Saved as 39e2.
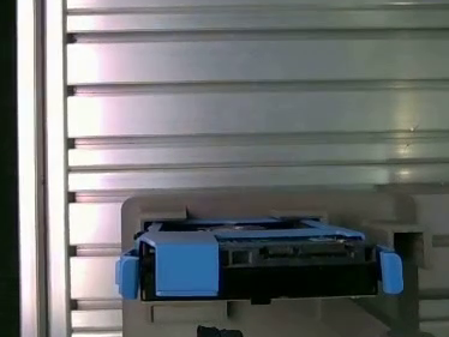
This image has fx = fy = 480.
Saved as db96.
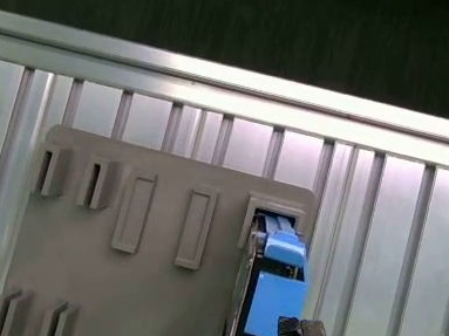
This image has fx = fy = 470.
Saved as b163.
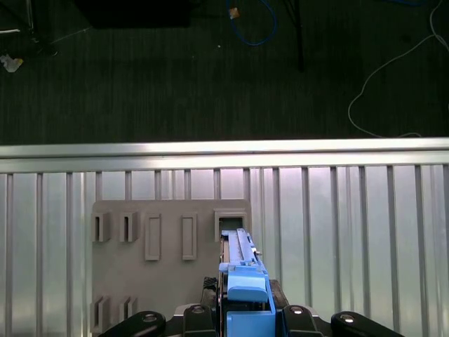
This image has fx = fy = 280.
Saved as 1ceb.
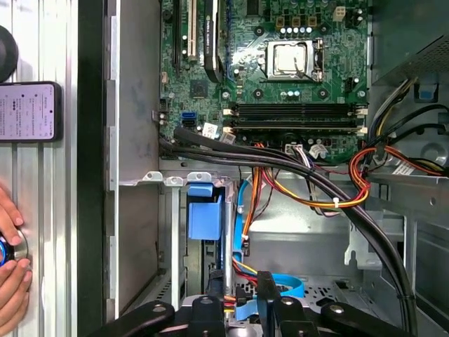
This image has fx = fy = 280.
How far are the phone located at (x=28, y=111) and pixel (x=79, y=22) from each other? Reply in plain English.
In the real scene, the phone located at (x=28, y=111) and pixel (x=79, y=22) are separated by 0.244 m, point to point.

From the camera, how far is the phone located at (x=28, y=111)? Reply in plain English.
The camera sees the phone located at (x=28, y=111) at a depth of 0.366 m.

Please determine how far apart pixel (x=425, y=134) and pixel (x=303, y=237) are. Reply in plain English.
Measured in 3D, the distance from pixel (x=425, y=134) to pixel (x=303, y=237) is 0.188 m.

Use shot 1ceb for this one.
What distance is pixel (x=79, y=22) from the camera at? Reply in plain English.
Pixel (x=79, y=22) appears at a camera distance of 0.186 m.

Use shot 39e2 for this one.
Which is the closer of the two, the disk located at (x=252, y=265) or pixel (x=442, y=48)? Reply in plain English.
Of the disk located at (x=252, y=265) and pixel (x=442, y=48), the shallower in depth is the disk located at (x=252, y=265).

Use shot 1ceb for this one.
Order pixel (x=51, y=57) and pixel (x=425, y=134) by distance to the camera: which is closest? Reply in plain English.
Of pixel (x=425, y=134) and pixel (x=51, y=57), the one nearer the lens is pixel (x=425, y=134).

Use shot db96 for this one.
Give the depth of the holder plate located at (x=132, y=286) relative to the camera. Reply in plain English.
In camera coordinates, the holder plate located at (x=132, y=286) has a depth of 0.354 m.

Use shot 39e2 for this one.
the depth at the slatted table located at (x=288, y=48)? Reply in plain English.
The camera is separated from the slatted table located at (x=288, y=48) by 0.362 m.

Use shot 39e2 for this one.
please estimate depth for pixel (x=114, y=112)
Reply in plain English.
Along the camera's viewing axis, pixel (x=114, y=112) is 0.350 m out.

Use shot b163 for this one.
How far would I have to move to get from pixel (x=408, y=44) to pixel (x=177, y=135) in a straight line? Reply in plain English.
The actual distance between pixel (x=408, y=44) and pixel (x=177, y=135) is close to 1.119 m.

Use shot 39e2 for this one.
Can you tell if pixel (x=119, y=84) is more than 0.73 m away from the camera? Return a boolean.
False

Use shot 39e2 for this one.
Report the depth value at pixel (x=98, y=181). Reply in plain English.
Pixel (x=98, y=181) lies at roughly 0.348 m from the camera.

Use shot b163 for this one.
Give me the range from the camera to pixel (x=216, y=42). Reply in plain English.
The image puts pixel (x=216, y=42) at a depth of 1.206 m.

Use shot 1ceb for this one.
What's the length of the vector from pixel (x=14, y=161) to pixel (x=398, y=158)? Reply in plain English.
Measured point to point, pixel (x=14, y=161) and pixel (x=398, y=158) are 0.484 m apart.

